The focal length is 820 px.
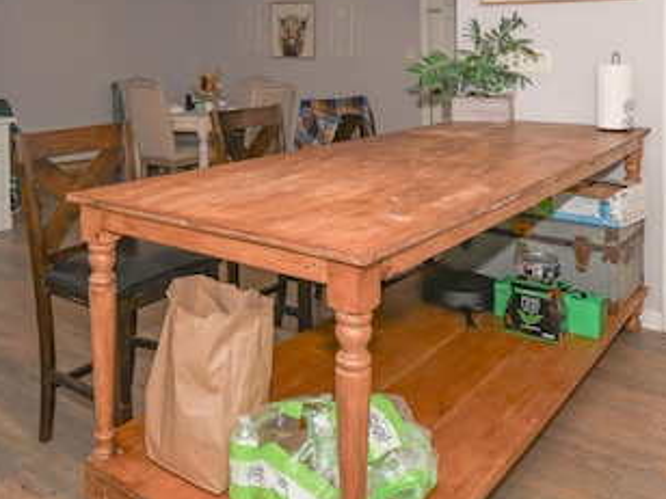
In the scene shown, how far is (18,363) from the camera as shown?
3.25 m

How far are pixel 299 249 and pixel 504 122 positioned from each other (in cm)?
226

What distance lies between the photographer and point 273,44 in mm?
7947

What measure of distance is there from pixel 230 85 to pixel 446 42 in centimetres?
255

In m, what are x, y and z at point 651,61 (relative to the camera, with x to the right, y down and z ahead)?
(1.30, -0.77, 3.30)

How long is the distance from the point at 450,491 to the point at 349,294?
0.68 m

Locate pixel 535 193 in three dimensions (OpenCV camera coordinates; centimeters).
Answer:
(51, -14, 207)

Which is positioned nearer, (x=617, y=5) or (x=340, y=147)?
(x=340, y=147)

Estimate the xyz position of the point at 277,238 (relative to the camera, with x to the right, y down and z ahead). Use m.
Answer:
(-0.10, -0.02, 1.54)

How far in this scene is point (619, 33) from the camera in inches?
133

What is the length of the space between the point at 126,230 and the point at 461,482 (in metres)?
0.97

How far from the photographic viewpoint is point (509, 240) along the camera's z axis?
11.0ft

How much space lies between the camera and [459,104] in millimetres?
3648

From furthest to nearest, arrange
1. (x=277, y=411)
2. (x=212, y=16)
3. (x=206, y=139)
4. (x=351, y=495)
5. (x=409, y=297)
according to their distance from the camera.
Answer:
(x=212, y=16)
(x=206, y=139)
(x=409, y=297)
(x=277, y=411)
(x=351, y=495)

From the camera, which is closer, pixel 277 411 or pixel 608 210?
pixel 277 411

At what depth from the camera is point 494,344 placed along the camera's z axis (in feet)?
9.19

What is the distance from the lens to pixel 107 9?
788 cm

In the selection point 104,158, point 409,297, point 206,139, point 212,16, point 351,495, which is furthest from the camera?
point 212,16

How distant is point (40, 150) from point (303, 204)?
101cm

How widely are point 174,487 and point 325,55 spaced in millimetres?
6127

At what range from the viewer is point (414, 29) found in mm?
6942

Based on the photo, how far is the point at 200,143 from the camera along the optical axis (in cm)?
628

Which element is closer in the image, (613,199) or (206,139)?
(613,199)
